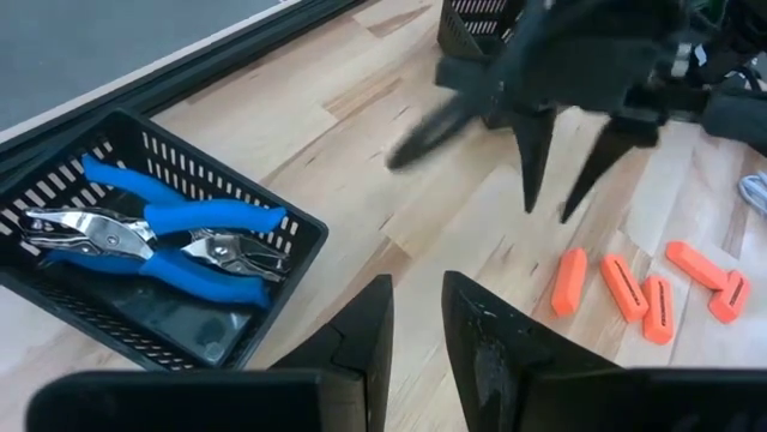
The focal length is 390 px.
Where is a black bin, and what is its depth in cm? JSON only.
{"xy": [174, 331], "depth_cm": 23.7}
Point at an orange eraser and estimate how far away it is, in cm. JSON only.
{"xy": [618, 277], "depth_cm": 34.1}
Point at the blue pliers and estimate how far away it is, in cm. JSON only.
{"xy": [113, 244], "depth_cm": 21.2}
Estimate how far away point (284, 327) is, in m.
0.258
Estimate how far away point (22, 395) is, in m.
0.208
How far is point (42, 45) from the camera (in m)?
1.248
